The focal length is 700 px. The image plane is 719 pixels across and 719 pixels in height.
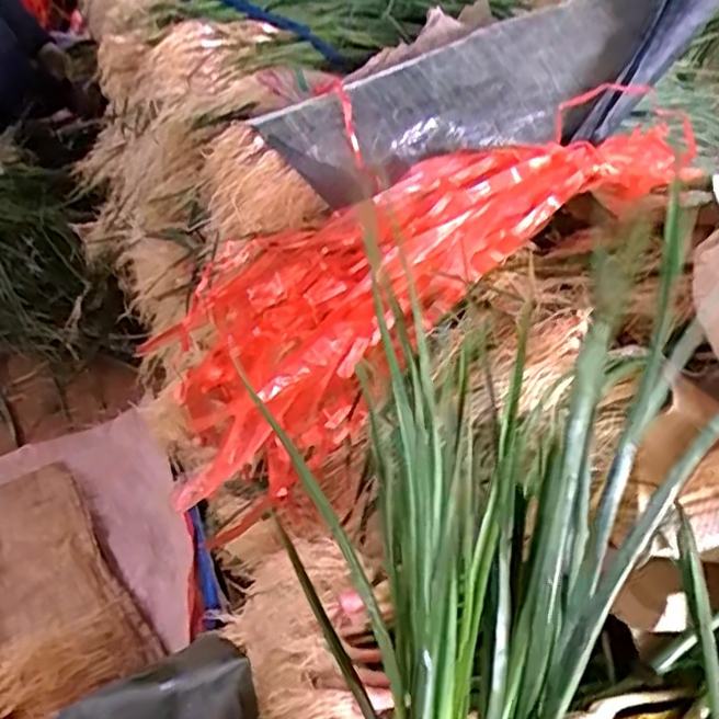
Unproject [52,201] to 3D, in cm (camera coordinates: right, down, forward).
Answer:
(-59.0, -30.4, 133.9)

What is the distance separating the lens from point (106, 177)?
127.4 centimetres

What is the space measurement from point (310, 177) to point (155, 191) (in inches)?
27.16

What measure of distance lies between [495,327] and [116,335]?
0.88 m

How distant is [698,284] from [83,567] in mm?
742

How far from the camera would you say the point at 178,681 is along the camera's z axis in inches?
15.31

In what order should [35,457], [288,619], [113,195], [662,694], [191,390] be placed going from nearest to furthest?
[662,694] < [288,619] < [191,390] < [35,457] < [113,195]

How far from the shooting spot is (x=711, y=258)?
1.728ft

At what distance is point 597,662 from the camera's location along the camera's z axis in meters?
0.41

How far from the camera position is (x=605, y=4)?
756 millimetres

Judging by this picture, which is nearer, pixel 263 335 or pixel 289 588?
pixel 289 588

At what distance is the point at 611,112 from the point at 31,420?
975mm

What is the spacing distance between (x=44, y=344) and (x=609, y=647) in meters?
1.10

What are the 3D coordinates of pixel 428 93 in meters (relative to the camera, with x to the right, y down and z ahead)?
(0.069, -0.267, 0.701)

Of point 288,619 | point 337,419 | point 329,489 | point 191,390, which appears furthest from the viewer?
point 191,390

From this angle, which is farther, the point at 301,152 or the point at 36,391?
the point at 36,391

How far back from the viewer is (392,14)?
1000 millimetres

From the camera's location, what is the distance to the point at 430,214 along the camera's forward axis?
58.1 cm

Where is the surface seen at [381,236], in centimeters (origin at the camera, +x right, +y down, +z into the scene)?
(1.9, -10.6, 60.0)

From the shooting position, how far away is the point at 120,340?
1.24 metres

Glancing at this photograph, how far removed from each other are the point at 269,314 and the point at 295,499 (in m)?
0.19

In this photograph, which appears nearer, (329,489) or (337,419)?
(337,419)

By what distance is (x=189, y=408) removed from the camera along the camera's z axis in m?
0.77
